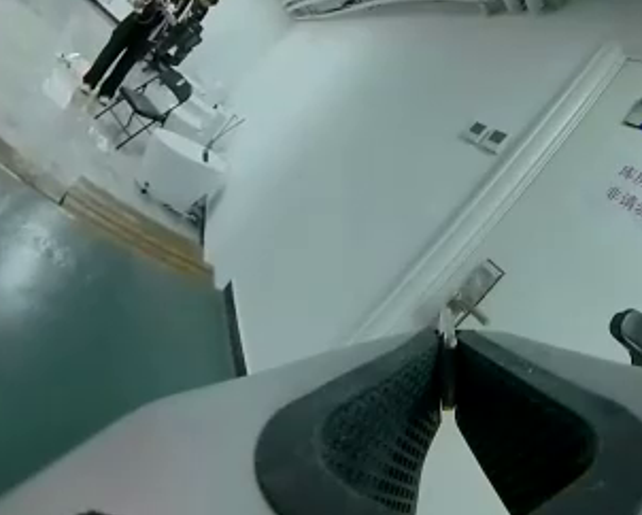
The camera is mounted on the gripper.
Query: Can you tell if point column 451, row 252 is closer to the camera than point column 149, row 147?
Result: Yep
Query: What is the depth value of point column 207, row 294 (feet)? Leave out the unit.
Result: 6.5
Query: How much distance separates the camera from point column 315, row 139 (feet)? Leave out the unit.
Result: 6.7
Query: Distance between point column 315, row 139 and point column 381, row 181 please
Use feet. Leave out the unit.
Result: 2.8
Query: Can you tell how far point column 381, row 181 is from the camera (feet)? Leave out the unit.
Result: 4.4
